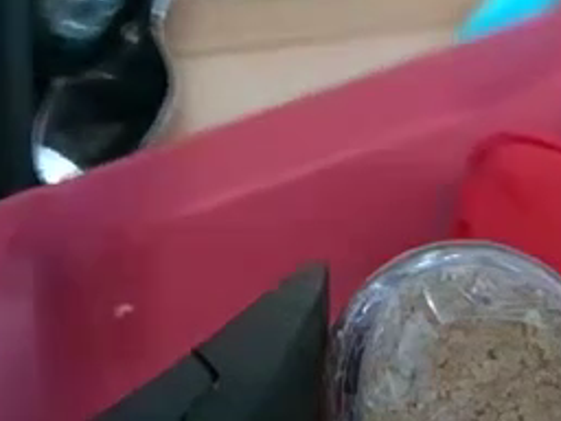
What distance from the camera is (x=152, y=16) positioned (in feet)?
0.867

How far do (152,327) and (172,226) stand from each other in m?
0.036

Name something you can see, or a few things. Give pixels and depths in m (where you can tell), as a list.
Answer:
- small clear round jar (474,389)
- pink tray (231,222): 0.263 m

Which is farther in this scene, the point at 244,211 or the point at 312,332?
the point at 244,211

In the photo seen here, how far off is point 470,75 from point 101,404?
0.169m

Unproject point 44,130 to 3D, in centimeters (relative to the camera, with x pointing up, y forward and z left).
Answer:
(2.8, 25.7, 8.0)

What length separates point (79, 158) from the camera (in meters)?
0.255

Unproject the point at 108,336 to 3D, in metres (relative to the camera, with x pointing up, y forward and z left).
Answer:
(-0.044, 0.267, 0.059)

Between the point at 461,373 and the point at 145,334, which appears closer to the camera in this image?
the point at 461,373

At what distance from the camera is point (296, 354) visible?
0.264 ft

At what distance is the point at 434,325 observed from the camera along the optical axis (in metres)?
0.085

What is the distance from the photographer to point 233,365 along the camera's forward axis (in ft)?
0.243

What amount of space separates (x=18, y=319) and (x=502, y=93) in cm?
17.7

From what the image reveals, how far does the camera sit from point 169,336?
0.264 meters

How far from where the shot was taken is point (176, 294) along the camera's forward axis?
0.868ft

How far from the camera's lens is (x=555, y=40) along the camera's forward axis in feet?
0.662

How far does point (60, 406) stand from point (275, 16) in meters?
0.154
